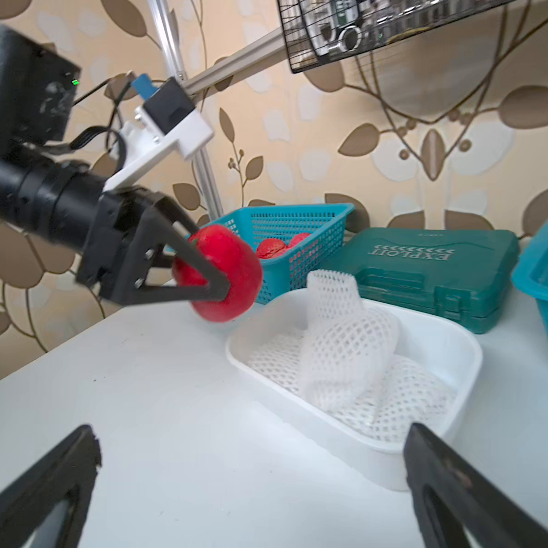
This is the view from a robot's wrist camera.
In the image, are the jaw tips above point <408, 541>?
Yes.
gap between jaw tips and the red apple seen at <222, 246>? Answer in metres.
0.173 m.
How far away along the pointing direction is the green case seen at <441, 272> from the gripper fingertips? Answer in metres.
0.294 m.
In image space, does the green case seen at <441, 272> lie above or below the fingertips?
Above.
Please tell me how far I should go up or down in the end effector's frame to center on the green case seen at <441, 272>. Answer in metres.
0.095 m down.
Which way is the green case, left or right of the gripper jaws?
Right.
